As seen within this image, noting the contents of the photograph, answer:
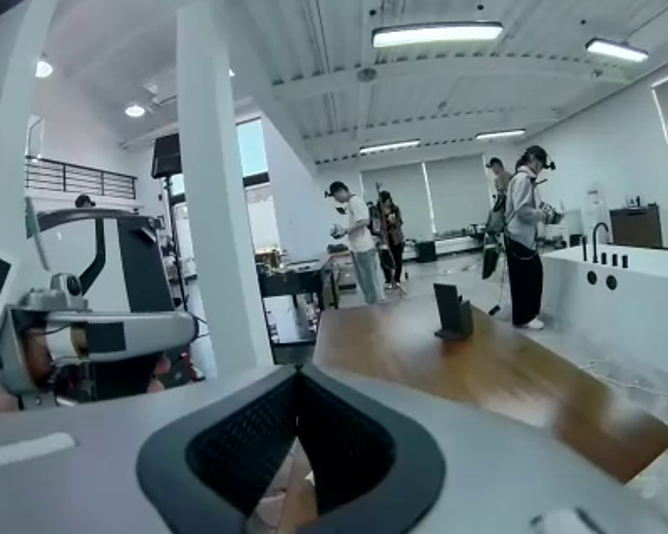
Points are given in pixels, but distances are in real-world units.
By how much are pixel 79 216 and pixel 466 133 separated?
5612 mm

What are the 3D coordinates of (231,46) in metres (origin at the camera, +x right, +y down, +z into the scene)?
(-0.729, -1.663, 1.371)

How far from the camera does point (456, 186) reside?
476.0 centimetres

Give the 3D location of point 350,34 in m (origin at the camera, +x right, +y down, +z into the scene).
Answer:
(0.232, -2.202, 1.834)

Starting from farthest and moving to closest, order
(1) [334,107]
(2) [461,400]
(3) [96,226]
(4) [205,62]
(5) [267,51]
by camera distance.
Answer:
(1) [334,107], (5) [267,51], (4) [205,62], (3) [96,226], (2) [461,400]

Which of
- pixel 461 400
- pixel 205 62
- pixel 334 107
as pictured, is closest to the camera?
pixel 461 400

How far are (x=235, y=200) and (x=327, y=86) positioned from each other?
218.3cm

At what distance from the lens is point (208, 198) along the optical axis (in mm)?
1078

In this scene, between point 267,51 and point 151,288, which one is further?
point 267,51

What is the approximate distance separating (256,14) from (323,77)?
3.699ft

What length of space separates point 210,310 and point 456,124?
5170 millimetres

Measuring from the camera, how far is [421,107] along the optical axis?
3.67m

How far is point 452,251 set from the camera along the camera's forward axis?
5.11m

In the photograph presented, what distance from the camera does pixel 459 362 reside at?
59.5 centimetres

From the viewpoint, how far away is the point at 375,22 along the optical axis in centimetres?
165.2

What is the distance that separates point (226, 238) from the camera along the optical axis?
110.3 cm

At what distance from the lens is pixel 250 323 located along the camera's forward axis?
117.3cm

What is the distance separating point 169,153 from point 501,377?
2223 mm

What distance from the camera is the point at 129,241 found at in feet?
3.06

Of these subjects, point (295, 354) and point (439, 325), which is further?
point (295, 354)

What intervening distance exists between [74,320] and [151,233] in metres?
1.23

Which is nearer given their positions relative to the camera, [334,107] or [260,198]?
[334,107]

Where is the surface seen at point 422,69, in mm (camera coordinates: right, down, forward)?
(1082, -2202, 2323)
